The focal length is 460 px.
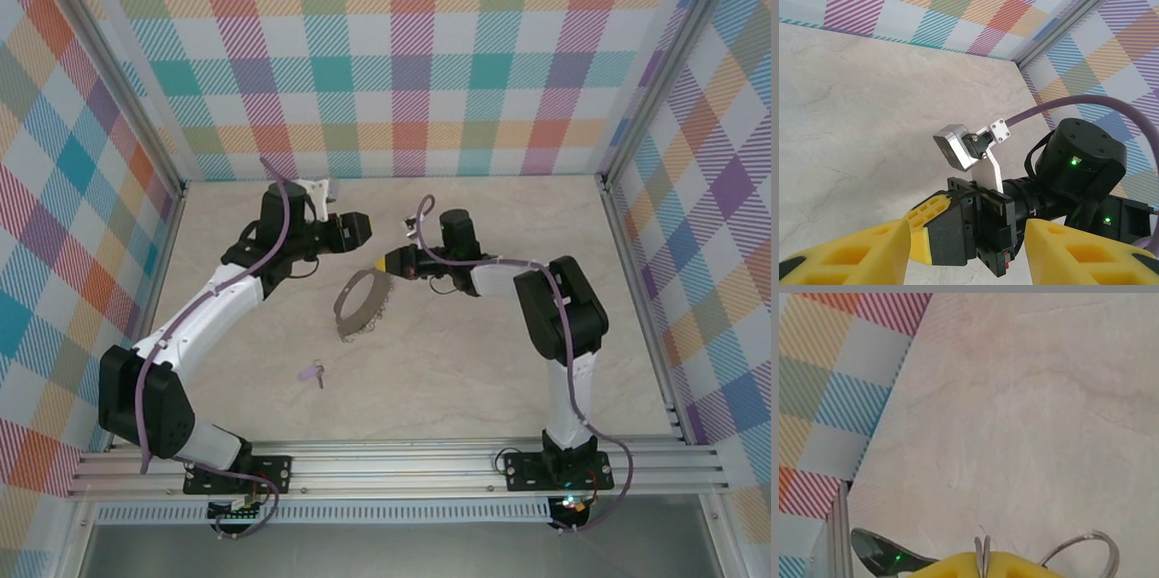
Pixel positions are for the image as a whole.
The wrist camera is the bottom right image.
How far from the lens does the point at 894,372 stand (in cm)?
68.1

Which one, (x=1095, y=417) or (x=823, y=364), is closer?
(x=1095, y=417)

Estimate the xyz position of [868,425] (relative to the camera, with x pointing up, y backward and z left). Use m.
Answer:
(0.016, -0.712, 0.156)

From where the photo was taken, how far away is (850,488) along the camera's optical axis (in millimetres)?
745

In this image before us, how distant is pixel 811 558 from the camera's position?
75.3 centimetres

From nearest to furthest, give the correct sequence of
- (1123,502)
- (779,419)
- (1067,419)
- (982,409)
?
(1123,502) → (1067,419) → (982,409) → (779,419)

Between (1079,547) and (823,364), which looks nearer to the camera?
(1079,547)

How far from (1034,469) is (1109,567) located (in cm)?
8.8

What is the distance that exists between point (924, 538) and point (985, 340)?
0.594ft

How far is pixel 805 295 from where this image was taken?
1.947 feet

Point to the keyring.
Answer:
[1102, 545]

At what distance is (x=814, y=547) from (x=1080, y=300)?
66.9 cm

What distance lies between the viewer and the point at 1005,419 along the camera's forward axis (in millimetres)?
330

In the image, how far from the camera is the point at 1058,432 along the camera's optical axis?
0.272 m

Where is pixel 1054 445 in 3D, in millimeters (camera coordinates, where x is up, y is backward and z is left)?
(-6, -272, -51)

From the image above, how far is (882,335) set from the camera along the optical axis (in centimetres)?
64.8

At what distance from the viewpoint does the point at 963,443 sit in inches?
15.05

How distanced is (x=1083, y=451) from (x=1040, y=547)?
60mm
